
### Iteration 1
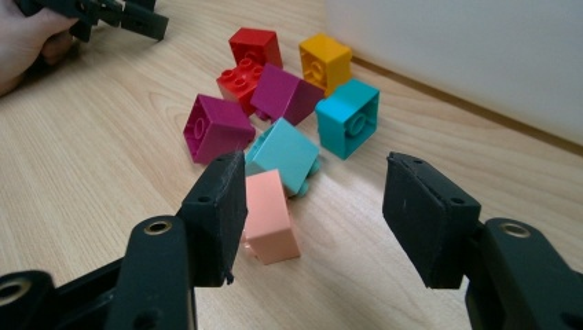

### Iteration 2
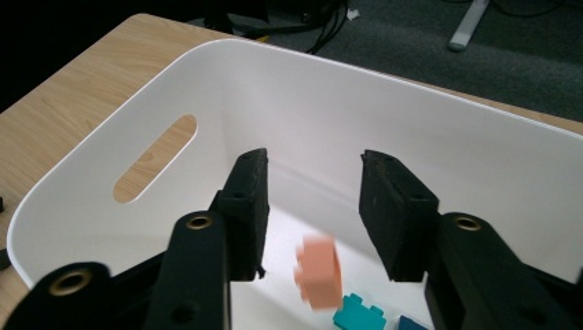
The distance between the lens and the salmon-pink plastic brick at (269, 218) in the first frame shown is 12 cm.
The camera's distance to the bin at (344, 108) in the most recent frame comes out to 20 cm.
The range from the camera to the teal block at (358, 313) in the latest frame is 21 cm.
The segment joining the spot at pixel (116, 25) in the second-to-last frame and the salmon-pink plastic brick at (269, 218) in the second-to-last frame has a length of 26 cm.
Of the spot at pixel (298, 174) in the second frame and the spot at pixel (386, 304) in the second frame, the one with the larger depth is the spot at pixel (298, 174) in the second frame.
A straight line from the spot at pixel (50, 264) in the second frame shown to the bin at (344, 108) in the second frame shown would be 19 cm long.
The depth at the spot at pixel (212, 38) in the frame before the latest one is 29 cm.
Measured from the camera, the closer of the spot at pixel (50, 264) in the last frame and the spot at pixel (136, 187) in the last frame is the spot at pixel (50, 264) in the last frame.
